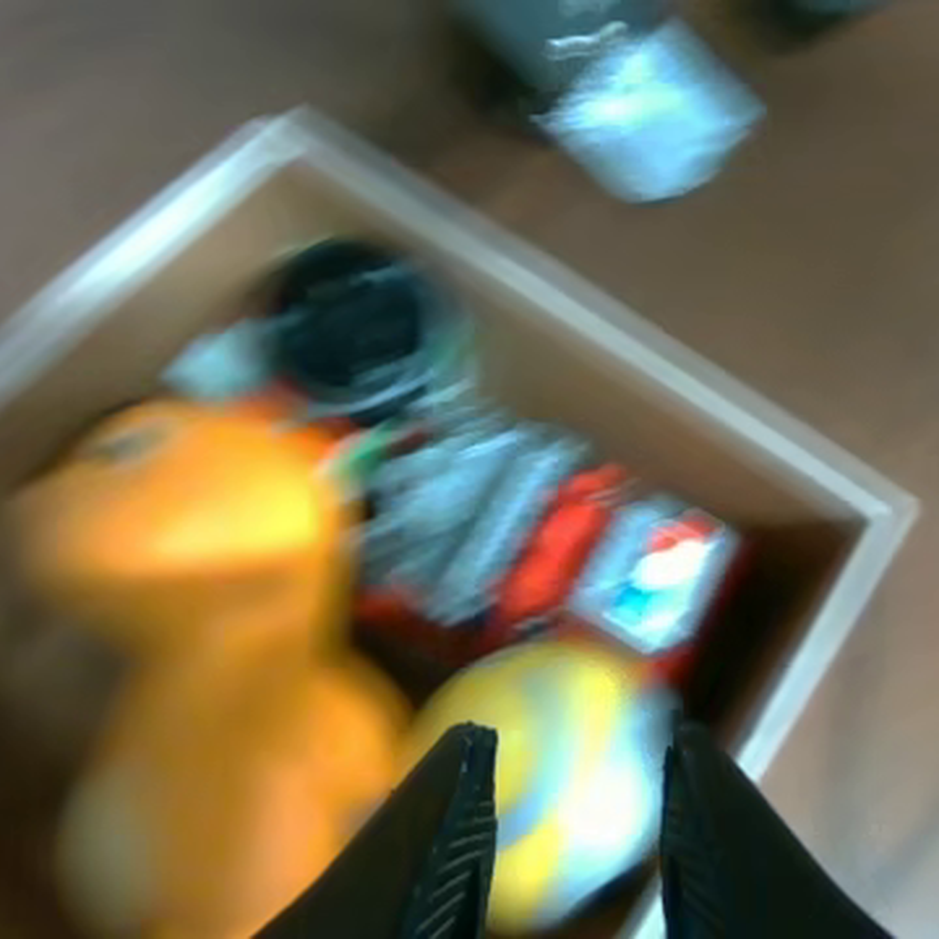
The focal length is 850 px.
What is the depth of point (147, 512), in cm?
18.8
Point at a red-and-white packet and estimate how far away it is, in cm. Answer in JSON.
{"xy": [635, 564], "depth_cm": 21.5}
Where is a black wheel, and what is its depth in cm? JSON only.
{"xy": [350, 309], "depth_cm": 22.2}
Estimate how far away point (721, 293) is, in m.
0.330
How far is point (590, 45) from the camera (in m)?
0.120
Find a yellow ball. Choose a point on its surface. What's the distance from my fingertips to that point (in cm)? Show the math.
Where the fingertips would meet: at (556, 771), depth: about 9.5 cm
Yellow ball: at (559, 710), depth: about 17.2 cm
Ahead = object depth - fingertip depth = 17.2 - 9.5 = 7.7 cm
Right of the fingertips: about 0.0 cm
Down from the fingertips: about 1.5 cm
Straight-line distance = sqrt(ahead^2 + right^2 + down^2) = sqrt(7.7^2 + 0.0^2 + 1.5^2) = 7.8 cm
